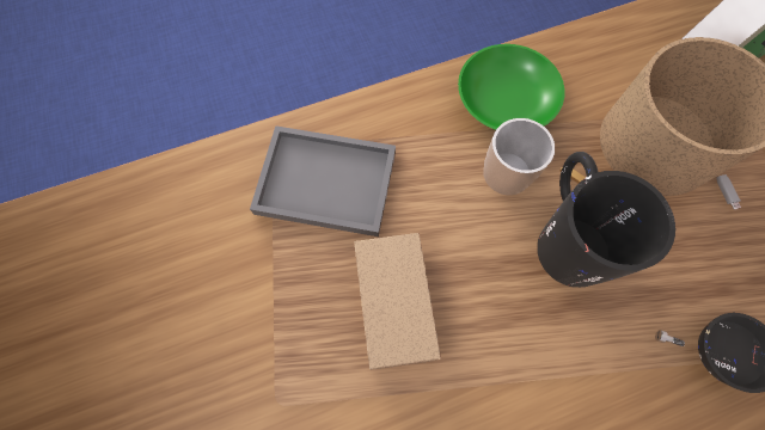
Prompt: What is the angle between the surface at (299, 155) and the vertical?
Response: 90 deg

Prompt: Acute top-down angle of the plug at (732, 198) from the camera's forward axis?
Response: 10 deg

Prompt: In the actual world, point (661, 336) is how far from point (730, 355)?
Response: 7 cm

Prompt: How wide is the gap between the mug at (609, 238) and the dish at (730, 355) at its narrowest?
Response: 9 cm

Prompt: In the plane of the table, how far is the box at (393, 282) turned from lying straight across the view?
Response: 82 deg

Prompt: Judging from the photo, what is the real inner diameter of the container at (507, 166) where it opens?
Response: 5 cm

